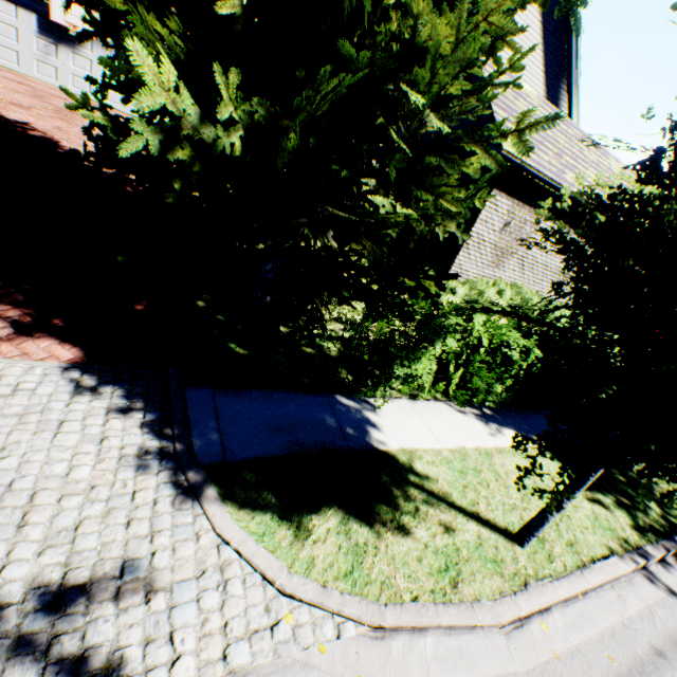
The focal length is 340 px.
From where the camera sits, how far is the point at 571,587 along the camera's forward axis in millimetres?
3914

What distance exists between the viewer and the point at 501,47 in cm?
477

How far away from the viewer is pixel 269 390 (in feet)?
16.3

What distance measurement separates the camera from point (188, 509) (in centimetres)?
313

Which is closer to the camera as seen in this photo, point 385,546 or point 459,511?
point 385,546

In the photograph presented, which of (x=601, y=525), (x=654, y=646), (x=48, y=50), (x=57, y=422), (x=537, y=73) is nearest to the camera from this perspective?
(x=57, y=422)

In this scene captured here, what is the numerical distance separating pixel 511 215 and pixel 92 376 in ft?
33.7

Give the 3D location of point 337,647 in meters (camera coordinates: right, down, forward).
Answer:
(0.00, 2.45, 2.68)

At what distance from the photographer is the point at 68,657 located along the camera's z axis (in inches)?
83.0

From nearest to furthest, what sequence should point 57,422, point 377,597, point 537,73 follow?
point 377,597, point 57,422, point 537,73

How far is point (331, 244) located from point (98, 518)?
4046 millimetres

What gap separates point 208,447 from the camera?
373 cm

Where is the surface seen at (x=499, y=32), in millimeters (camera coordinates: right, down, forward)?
(1249, -2371, 2621)

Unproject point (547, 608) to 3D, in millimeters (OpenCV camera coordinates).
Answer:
(2286, 2957, 3703)

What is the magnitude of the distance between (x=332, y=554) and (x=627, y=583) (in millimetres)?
4224

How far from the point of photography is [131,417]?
3.79 metres

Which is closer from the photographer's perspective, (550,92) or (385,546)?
(385,546)

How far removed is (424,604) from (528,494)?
9.36 ft

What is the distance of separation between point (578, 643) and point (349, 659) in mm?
2604

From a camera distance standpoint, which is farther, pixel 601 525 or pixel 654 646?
pixel 601 525

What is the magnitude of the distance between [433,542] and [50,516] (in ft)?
11.8

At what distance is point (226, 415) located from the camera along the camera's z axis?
14.0 feet

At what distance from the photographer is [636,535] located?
520 cm
